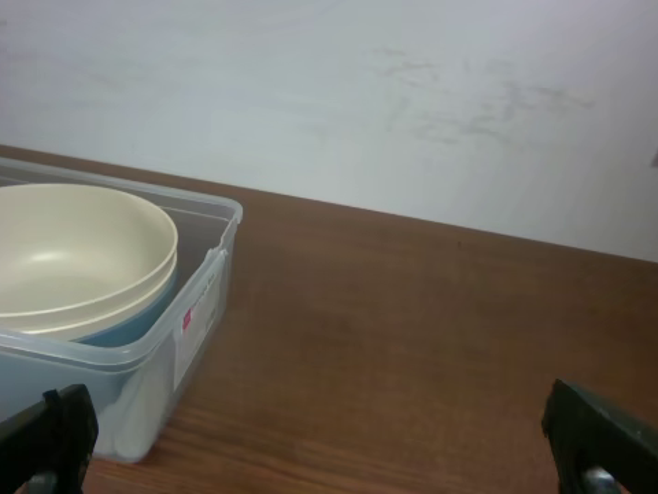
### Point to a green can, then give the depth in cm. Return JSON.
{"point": null, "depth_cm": null}

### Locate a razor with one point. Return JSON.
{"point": null}

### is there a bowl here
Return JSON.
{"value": true}

